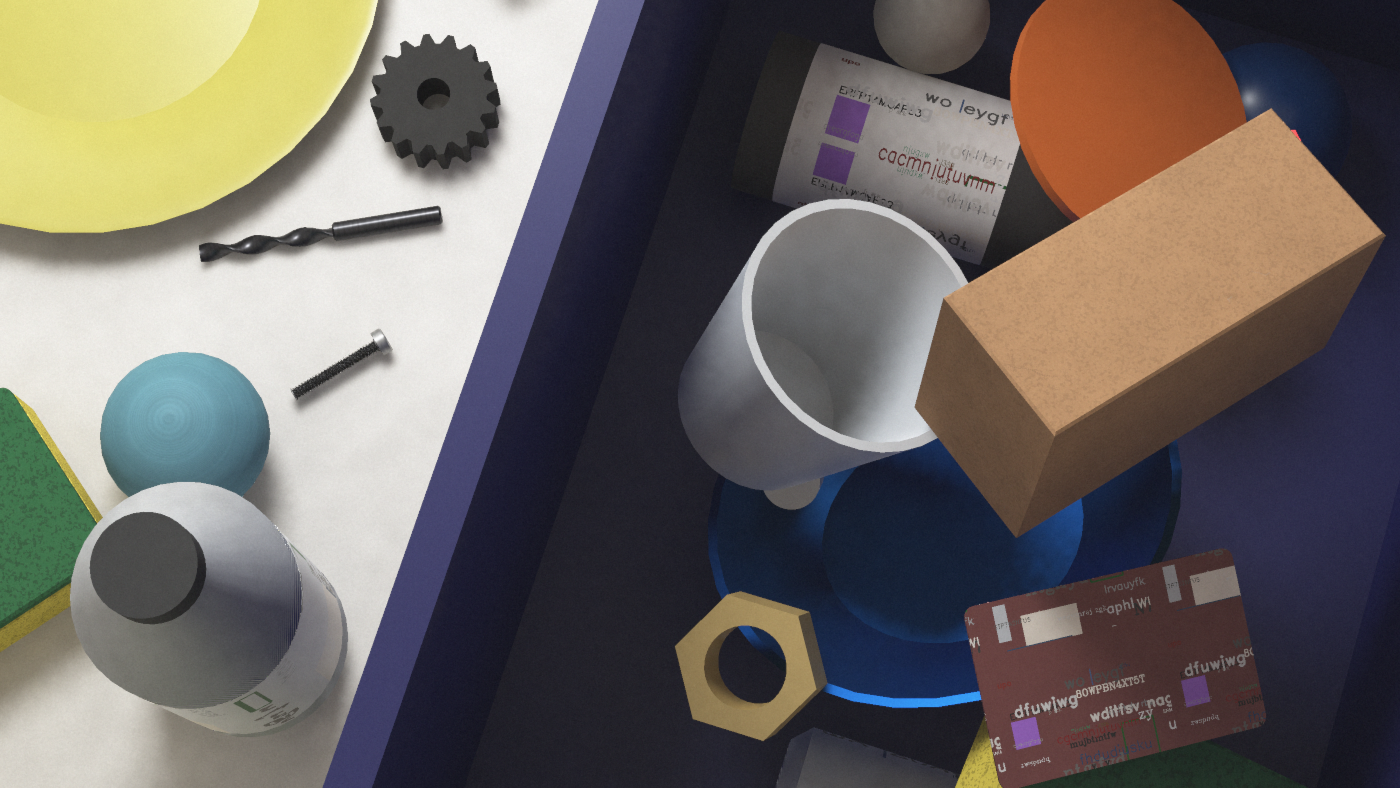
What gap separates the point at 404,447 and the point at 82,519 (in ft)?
0.372

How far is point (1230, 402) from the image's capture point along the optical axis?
75.9 centimetres

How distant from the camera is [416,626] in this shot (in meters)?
0.675

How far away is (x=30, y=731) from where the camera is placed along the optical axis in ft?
2.912

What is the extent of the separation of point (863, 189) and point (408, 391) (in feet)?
0.577

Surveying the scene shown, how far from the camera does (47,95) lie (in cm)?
93.2

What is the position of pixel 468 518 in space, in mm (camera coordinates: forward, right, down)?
(687, -61, 33)

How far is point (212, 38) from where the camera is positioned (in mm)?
936

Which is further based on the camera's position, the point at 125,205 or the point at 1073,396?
the point at 125,205

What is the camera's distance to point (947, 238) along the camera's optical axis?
882 millimetres

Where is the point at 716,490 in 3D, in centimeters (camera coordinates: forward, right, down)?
(83.8, 0.5, 3.1)

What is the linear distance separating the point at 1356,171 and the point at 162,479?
43.2 cm

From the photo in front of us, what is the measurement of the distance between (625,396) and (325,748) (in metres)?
0.159

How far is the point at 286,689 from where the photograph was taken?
2.698 feet

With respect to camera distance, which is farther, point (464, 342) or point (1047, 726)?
point (464, 342)

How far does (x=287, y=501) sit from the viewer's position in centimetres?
90.5
